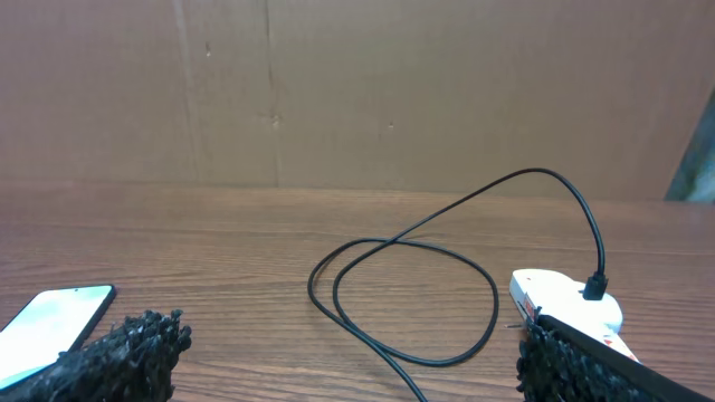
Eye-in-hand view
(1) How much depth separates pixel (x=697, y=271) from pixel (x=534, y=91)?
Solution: 12.4 cm
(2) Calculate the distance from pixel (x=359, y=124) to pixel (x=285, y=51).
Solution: 15.7 cm
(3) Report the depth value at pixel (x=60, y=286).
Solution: 39.1 cm
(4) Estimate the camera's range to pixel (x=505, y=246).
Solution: 46.8 cm
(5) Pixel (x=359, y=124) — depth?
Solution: 58.7 cm
